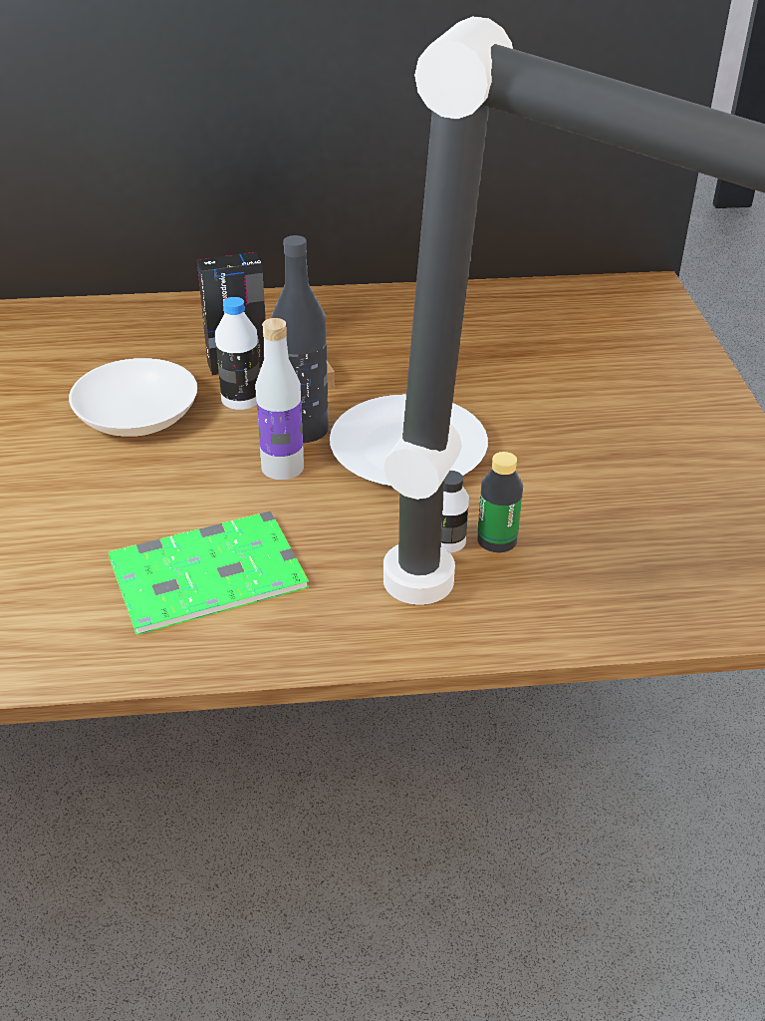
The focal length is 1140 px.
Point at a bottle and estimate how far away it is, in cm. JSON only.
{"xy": [279, 407], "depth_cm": 152.4}
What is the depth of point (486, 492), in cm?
143.5
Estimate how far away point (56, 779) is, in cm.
211.0
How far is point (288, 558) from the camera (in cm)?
145.5
